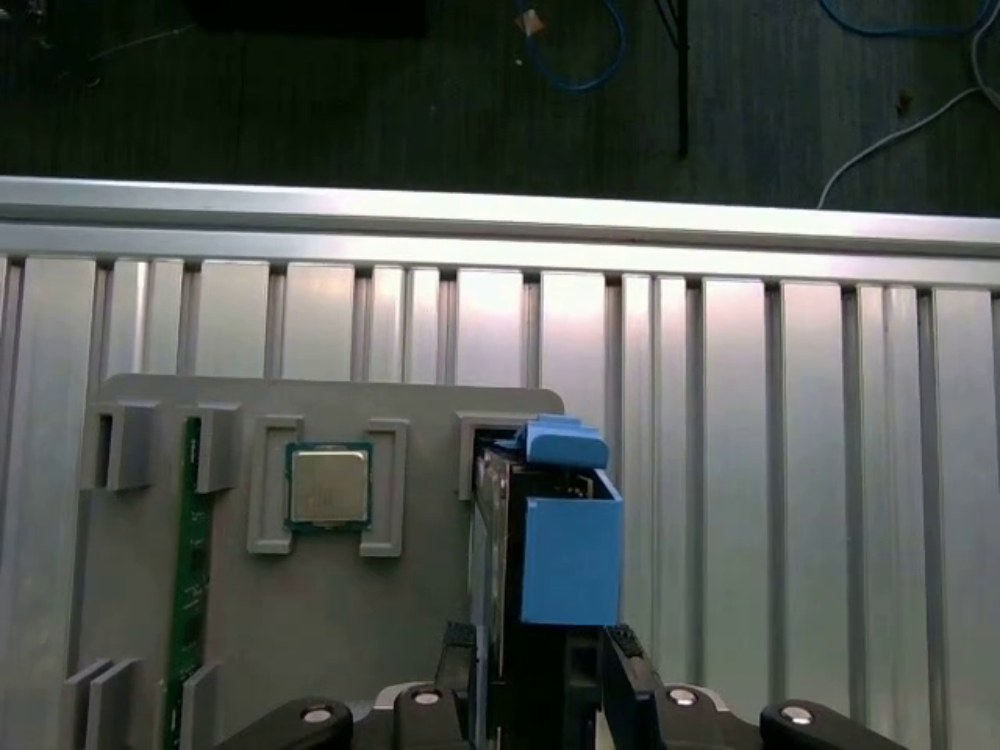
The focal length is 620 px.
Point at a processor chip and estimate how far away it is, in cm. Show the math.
Pixel: (328, 475)
Opposite edges: (328, 444), (328, 528)
Span in the image = 528 - 444 = 84 px
Physical span ~ 3.6 cm
Distance from the camera = focal length * physical span / span in the image = 620 * 3.6 / 84 = 26.6 cm
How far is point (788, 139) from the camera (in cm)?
117.5
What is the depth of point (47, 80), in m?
1.088
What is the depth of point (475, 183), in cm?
112.0
